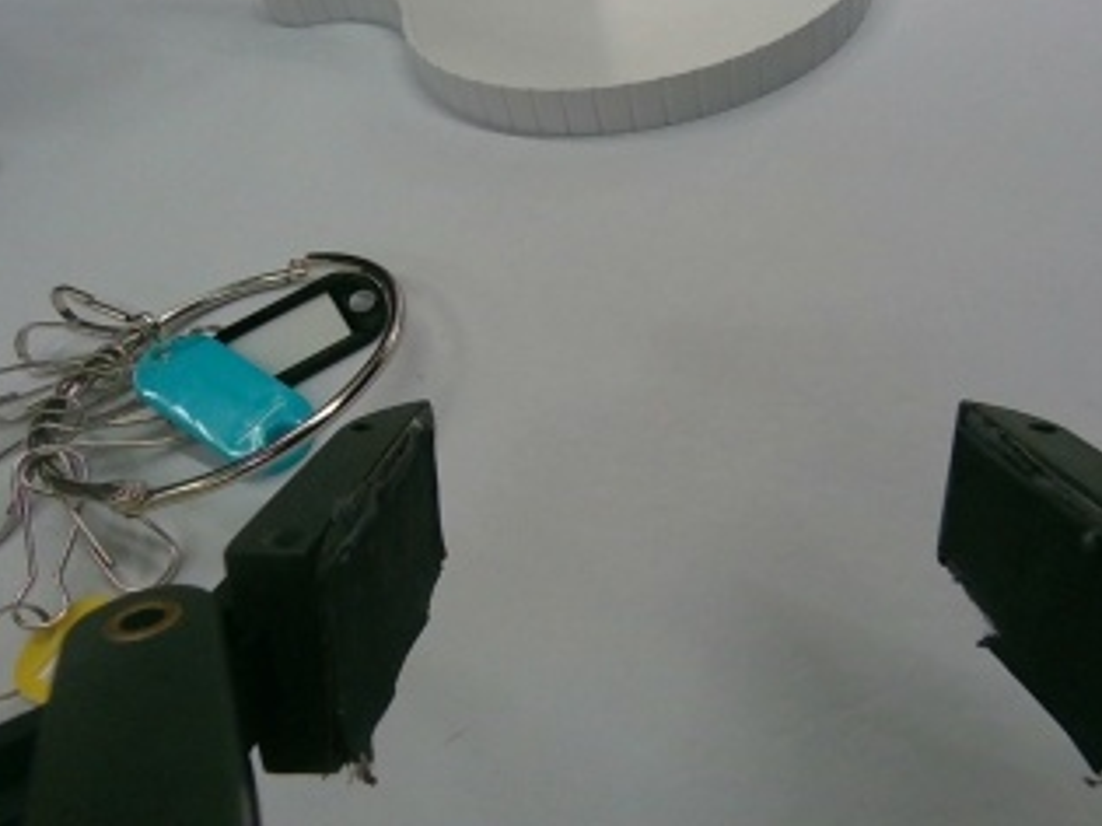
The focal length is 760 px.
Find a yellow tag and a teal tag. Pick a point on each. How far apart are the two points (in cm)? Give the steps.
Yellow tag: pixel (29, 684), depth ~ 14.8 cm
Teal tag: pixel (232, 407), depth ~ 17.4 cm
Offset across the image ~ 6.1 cm
Depth offset = 17.4 - 14.8 = 2.6 cm
Total distance = sqrt(offset across the image**2 + depth offset**2) = sqrt(6.1**2 + 2.6**2) = 6.6 cm
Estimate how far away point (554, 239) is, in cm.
20.8
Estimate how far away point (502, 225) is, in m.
0.21
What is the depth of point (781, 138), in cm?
22.0
